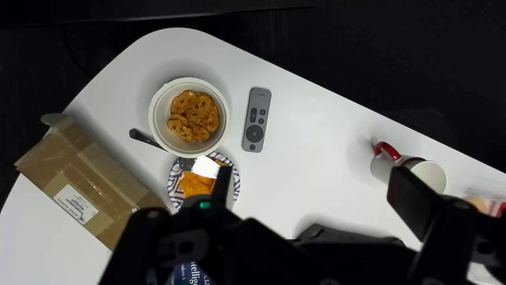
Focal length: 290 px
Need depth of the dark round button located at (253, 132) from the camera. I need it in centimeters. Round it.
roughly 64 cm
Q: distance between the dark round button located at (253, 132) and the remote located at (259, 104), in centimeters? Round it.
roughly 6 cm
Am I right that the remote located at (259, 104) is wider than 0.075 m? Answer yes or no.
no
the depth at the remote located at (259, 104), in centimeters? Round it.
roughly 63 cm
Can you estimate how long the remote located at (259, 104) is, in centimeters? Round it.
roughly 14 cm
